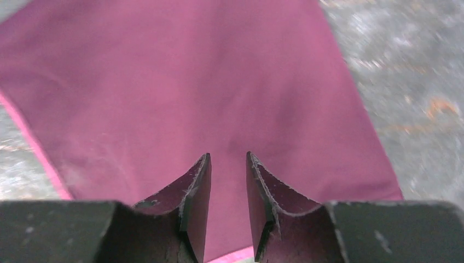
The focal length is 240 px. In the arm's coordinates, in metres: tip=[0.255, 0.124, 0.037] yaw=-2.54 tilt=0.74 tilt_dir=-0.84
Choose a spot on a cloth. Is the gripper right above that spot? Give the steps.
Cloth: at (147, 83)
Going straight down, the gripper lands at: (233, 148)
Offset right in the image ≈ -0.065 m
Offset up in the image ≈ 0.048 m
Image right, in the arm's axes = (cos(yaw), sin(yaw)) = (cos(-2.54), sin(-2.54)) = (-0.824, -0.566)
Image up, in the arm's axes = (-sin(yaw), cos(yaw)) = (0.566, -0.824)
Move = offset right × image right + offset up × image up = -0.065 × (-0.824, -0.566) + 0.048 × (0.566, -0.824) = (0.081, -0.003) m
New position = tip + move = (0.255, 0.124) + (0.081, -0.003) = (0.336, 0.121) m
Distance to move = √(0.081² + (-0.003)²) = 0.081 m
Lined up (within 0.02 m)? 0.081 ≥ 0.02, so no
